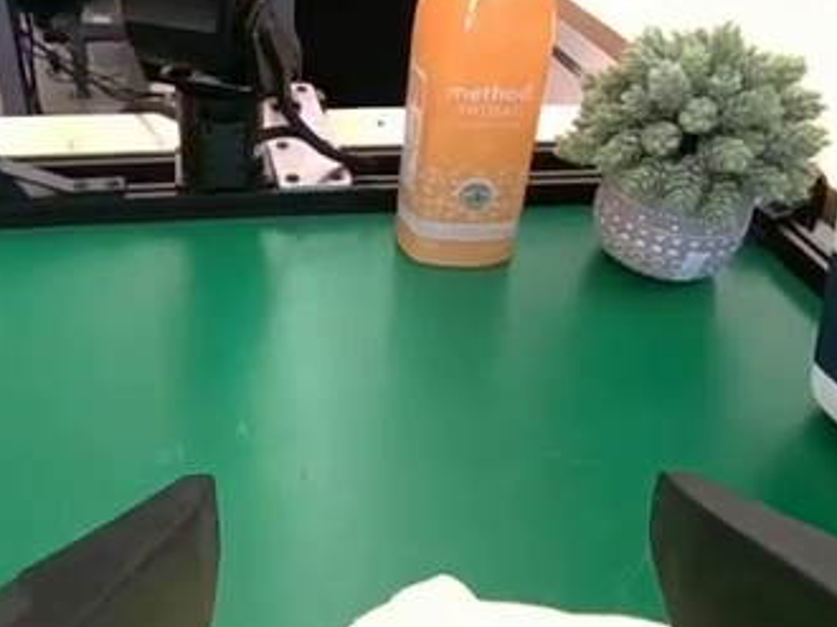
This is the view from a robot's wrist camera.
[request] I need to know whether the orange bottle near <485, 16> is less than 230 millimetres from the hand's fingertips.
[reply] no
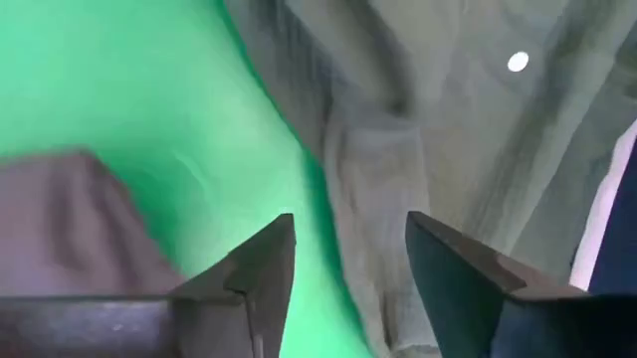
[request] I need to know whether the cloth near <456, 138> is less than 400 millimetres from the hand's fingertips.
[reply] yes
